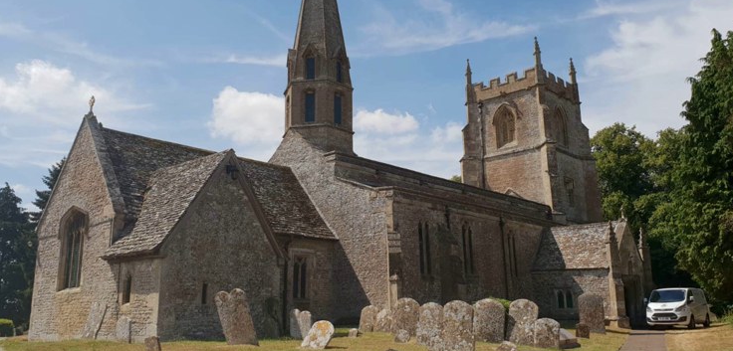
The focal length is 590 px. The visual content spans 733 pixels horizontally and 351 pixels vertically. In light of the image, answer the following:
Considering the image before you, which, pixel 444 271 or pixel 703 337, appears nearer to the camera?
pixel 703 337

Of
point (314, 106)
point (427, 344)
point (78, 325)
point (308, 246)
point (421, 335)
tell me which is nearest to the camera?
point (427, 344)

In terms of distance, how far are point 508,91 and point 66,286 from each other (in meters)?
35.5

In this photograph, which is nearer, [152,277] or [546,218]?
[152,277]

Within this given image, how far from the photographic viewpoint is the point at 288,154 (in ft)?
101

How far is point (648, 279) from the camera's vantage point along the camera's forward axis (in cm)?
3716

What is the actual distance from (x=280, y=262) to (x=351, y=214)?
628cm

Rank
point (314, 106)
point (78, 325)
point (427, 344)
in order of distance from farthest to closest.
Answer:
1. point (314, 106)
2. point (78, 325)
3. point (427, 344)

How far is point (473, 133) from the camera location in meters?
48.2

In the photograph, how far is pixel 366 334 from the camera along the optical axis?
2027cm

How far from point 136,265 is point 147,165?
20.5ft

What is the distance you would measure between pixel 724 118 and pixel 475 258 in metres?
12.8

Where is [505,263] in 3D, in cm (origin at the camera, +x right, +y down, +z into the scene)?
(736, 469, 3134)

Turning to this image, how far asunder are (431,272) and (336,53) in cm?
1328

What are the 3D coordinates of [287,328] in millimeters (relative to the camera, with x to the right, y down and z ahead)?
(-2853, 5525, 21329)

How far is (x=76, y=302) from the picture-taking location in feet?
67.1

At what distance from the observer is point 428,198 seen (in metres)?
27.0

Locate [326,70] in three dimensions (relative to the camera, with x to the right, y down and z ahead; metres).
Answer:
(-2.15, -5.64, 31.49)

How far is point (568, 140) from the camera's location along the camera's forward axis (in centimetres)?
4710

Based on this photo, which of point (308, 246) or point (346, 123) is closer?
point (308, 246)

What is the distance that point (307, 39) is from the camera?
32395 mm

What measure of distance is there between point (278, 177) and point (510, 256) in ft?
43.8

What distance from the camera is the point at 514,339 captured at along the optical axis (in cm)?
1787
